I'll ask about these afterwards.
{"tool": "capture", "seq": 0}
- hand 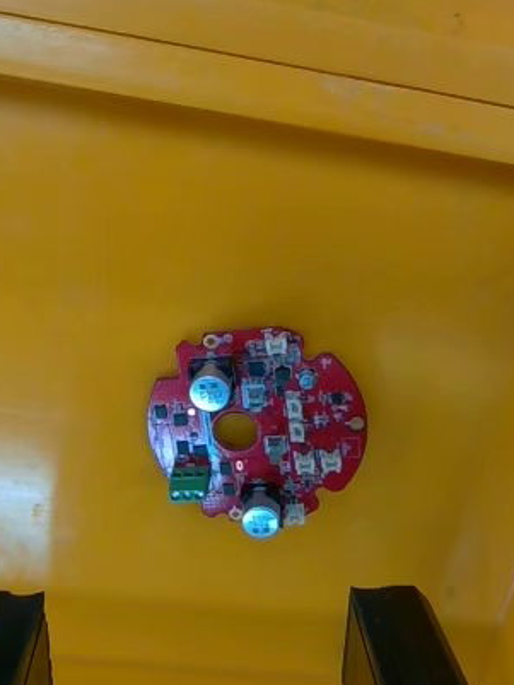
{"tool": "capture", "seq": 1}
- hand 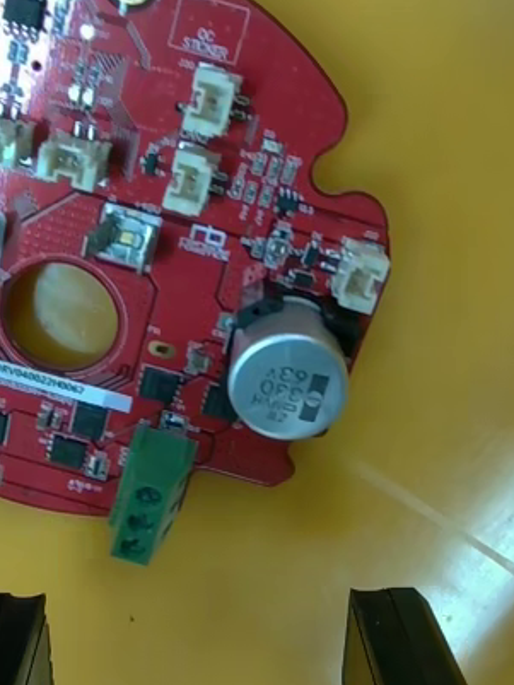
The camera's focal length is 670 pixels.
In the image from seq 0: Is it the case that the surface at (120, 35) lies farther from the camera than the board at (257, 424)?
No.
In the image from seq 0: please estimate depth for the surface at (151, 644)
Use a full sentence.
From where the picture was taken, the surface at (151, 644) is about 13 inches away.
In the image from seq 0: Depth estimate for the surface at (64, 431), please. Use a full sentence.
The surface at (64, 431) appears at a camera distance of 11 inches.
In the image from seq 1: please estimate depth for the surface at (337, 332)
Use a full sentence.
Measured from the camera, the surface at (337, 332) is 4 inches away.
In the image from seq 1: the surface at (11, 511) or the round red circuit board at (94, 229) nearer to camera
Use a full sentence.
The nearer to the camera, of the surface at (11, 511) and the round red circuit board at (94, 229), is the round red circuit board at (94, 229).
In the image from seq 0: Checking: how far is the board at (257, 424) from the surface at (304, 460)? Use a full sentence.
Measured in 3D, the distance from the board at (257, 424) to the surface at (304, 460) is 1 inch.
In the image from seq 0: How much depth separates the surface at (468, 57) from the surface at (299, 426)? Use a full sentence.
Along the optical axis, the surface at (299, 426) is offset behind the surface at (468, 57) by 4 inches.
